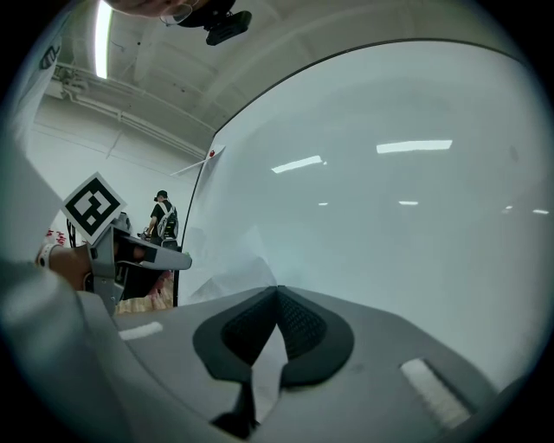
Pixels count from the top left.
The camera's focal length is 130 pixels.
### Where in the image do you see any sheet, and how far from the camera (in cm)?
<230, 271>, 21.3 centimetres

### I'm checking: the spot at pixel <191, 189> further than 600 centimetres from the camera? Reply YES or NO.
NO

